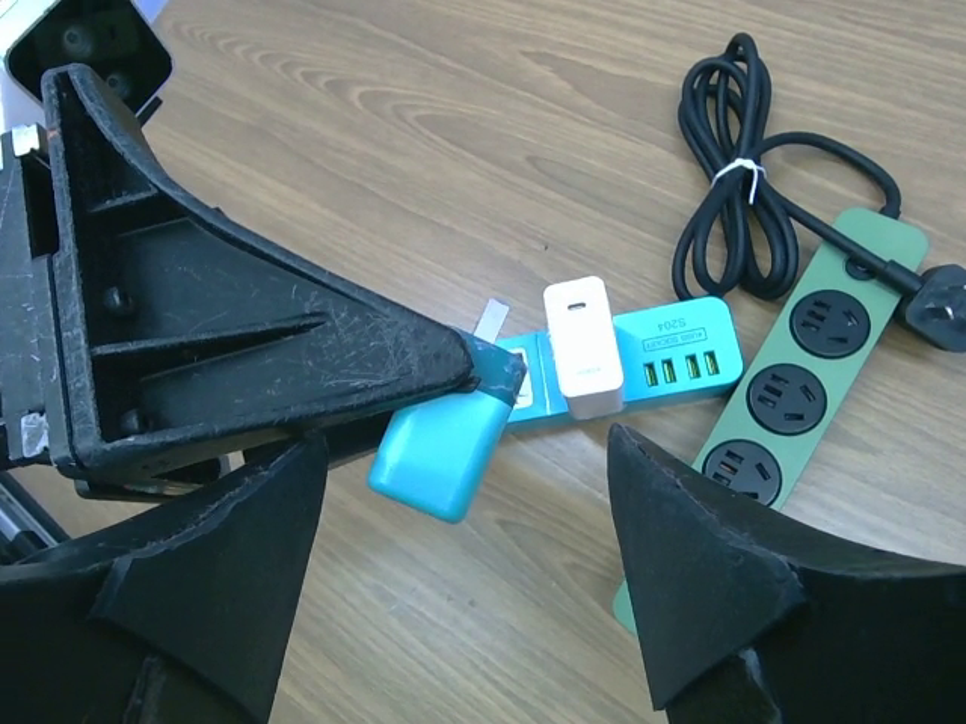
Shifting the cyan power strip at column 664, row 352 onto where the white charger at column 581, row 344 is means going, along the camera's axes, 5.1 centimetres left, 0.2 centimetres up and 4.6 centimetres back.
To place the white charger at column 581, row 344 at the green power strip at column 800, row 379, the robot would have to move it horizontally to the right in the image.
